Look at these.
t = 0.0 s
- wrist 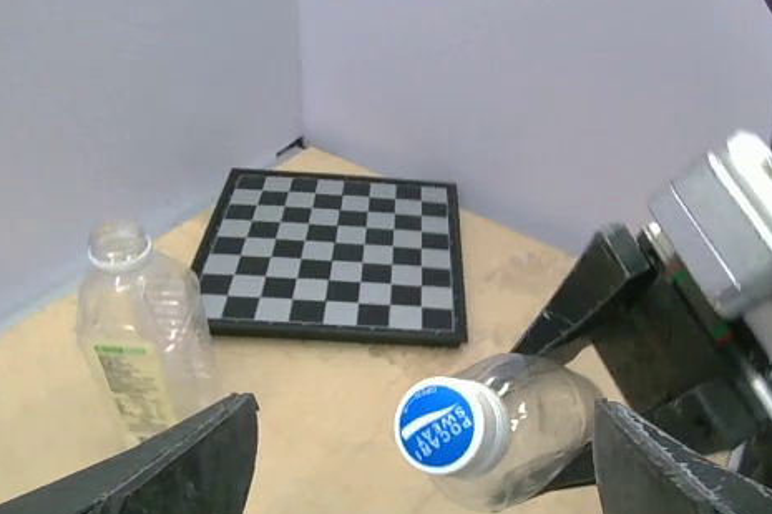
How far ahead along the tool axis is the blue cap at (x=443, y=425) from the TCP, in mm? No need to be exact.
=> 20 millimetres forward.
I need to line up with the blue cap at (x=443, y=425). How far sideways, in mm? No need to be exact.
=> It's 4 millimetres right.
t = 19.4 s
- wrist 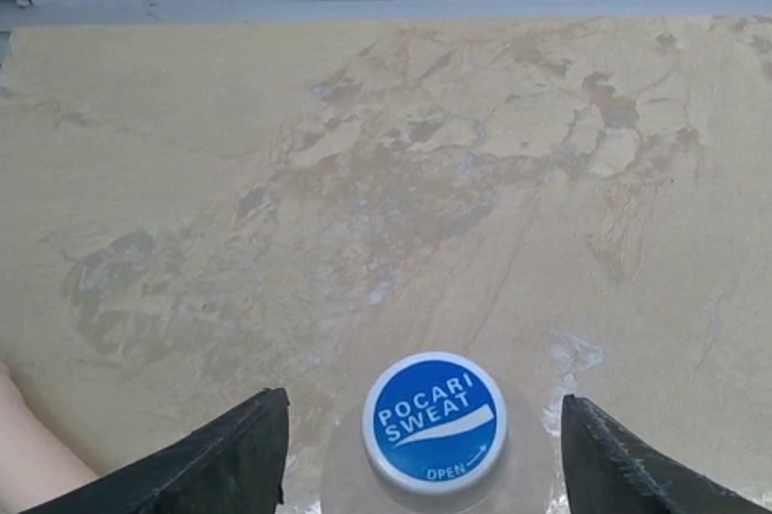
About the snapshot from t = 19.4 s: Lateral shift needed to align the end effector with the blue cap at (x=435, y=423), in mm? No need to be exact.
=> About 4 millimetres right.
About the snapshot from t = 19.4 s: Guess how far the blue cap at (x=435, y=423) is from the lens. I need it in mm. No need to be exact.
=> About 126 millimetres from the camera.
